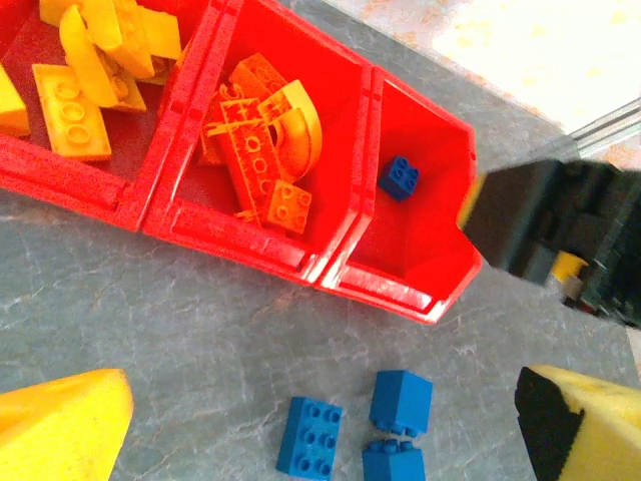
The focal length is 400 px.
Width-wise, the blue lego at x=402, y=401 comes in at 1.7 inches.
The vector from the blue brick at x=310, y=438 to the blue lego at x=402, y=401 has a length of 3.0 inches.
